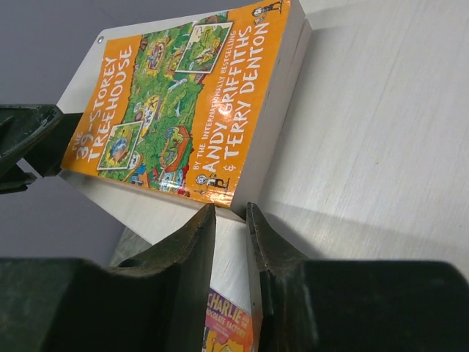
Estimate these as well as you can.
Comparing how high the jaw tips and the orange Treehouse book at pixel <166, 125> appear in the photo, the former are lower.
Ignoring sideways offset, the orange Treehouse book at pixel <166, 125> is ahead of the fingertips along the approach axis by 6.0 centimeters.
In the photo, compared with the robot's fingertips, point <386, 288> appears lower.
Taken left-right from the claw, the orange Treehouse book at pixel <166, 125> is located 4.2 centimeters to the left.
